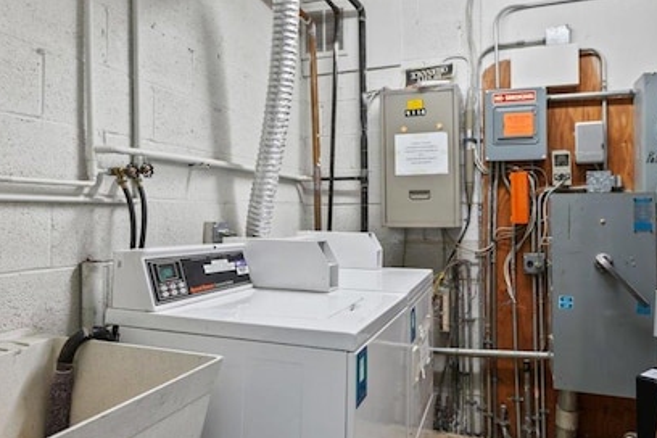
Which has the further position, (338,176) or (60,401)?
(338,176)

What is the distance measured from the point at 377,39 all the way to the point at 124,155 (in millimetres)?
1861

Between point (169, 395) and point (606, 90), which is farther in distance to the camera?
point (606, 90)

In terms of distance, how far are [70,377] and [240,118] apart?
1.50 m

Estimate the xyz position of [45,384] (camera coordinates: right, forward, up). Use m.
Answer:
(-0.74, 1.30, -0.43)

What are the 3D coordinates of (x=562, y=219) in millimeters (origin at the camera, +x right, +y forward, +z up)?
(1195, 2319, -1)

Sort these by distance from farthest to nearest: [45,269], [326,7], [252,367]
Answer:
[326,7]
[45,269]
[252,367]

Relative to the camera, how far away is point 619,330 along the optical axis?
222 cm

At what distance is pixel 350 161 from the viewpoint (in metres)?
3.04

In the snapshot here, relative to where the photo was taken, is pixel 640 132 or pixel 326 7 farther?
pixel 326 7

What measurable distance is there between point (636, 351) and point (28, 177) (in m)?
2.57

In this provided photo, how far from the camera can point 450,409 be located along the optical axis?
2805mm

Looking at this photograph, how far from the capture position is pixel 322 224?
306 centimetres

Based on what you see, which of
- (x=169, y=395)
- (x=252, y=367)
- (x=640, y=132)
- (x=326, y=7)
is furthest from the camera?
(x=326, y=7)

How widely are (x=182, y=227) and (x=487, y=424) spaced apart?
2.04m

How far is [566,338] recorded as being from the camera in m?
2.31

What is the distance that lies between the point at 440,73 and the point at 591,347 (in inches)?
67.4

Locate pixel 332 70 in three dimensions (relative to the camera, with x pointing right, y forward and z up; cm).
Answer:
(3, 305, 98)

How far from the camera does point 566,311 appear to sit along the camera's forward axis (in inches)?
91.0

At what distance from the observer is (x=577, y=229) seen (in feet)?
7.52

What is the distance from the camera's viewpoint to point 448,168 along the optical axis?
8.57 feet

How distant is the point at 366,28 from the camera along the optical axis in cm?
299

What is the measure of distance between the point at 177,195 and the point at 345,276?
2.58ft
